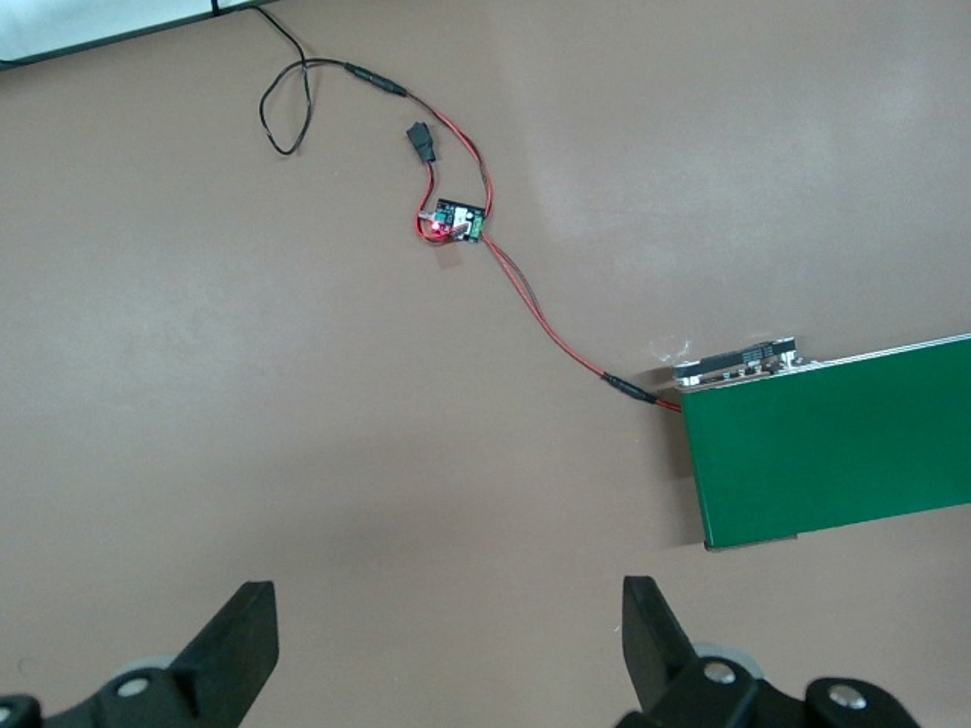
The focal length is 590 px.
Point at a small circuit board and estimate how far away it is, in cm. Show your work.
Pixel: (460, 219)
Opposite edges: (434, 215), (481, 227)
Apparent size = √((481 - 434)² + (227 - 215)²) = 49 px
True size ≈ 4.9 cm
Distance from the camera = focal length · true size / apparent size = 590 · 4.9 / 49 = 59.0 cm
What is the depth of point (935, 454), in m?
0.52
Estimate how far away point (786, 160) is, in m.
0.57
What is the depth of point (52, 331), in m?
0.64
